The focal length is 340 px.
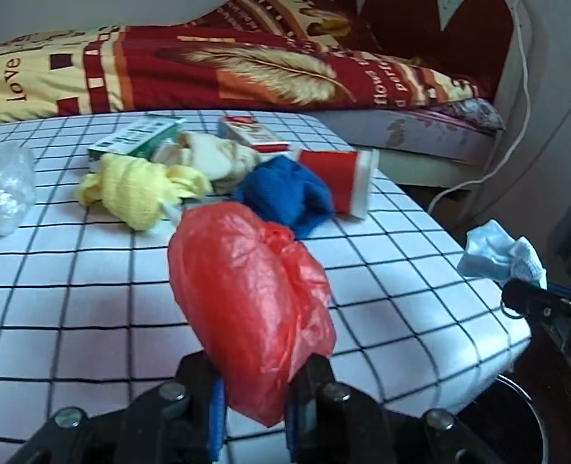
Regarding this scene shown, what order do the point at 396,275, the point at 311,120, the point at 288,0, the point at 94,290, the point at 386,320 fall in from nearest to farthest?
the point at 94,290 → the point at 386,320 → the point at 396,275 → the point at 311,120 → the point at 288,0

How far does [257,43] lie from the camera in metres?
0.864

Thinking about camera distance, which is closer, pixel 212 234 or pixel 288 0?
pixel 212 234

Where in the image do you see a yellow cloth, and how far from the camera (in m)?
[141,189], 0.237 m

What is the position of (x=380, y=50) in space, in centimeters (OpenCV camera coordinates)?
(45.7, -83.5, 137.5)

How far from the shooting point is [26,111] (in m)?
0.450

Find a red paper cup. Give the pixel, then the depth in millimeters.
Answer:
(341,181), 298 millimeters

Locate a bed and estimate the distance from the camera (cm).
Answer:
(180, 78), 54.4 cm

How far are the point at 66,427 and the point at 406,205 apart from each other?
38.4 cm

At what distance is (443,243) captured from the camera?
0.326 m

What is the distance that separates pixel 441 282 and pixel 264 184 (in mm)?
173

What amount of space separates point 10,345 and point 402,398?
0.241m

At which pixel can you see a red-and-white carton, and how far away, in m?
[252, 131], 0.399 m

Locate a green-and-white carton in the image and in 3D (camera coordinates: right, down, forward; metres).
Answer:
[135, 139], at (-0.156, -0.099, 0.325)

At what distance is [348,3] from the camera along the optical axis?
1625 millimetres

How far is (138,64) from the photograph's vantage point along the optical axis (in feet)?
1.695

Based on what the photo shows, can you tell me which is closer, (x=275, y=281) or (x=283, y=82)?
(x=275, y=281)

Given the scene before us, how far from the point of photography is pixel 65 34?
3.442ft

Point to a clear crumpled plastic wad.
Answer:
(5,186)

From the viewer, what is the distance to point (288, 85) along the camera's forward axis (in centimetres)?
62.0

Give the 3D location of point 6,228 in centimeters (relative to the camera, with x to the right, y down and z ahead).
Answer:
(-23.0, -0.5, 21.3)

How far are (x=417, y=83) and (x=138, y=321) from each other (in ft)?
2.728

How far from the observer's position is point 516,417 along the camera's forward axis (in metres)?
0.406
